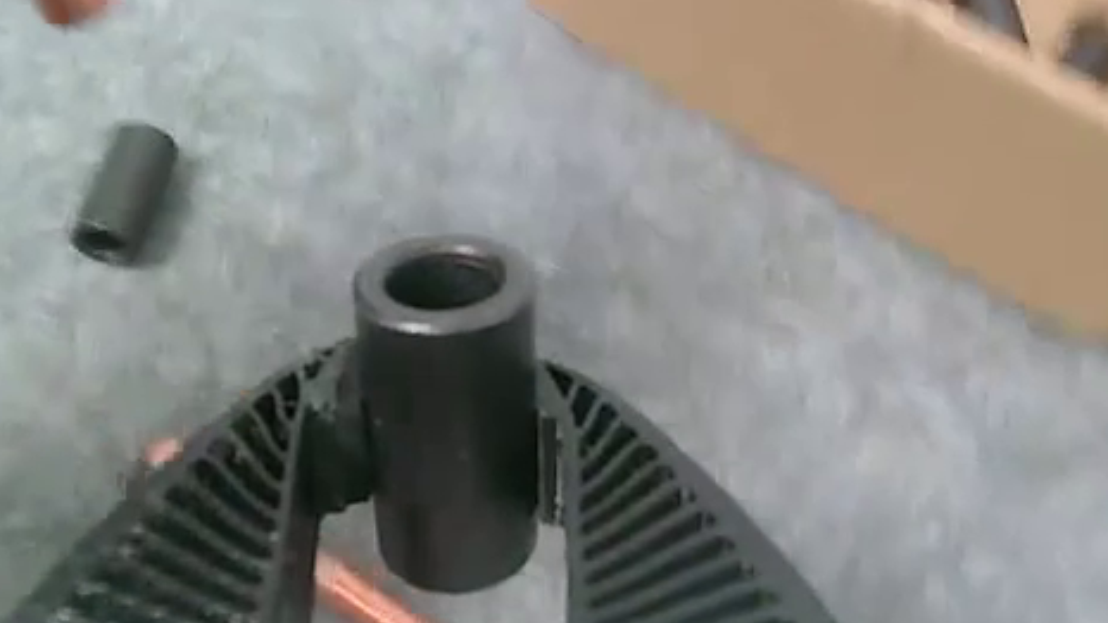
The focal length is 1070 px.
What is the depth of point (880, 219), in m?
0.29
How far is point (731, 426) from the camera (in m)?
0.26
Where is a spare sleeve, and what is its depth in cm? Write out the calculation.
Location: (124, 193)
Edges: (99, 261), (152, 126)
Span in pixels = sqrt((152 - 99)^2 + (261 - 126)^2) = 145 px
True span ≈ 3.7 cm
Distance = focal length * true span / span in pixels = 1070 * 3.7 / 145 = 27.3 cm
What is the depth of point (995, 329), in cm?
27.9
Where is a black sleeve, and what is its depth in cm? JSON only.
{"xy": [443, 341], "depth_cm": 11.1}
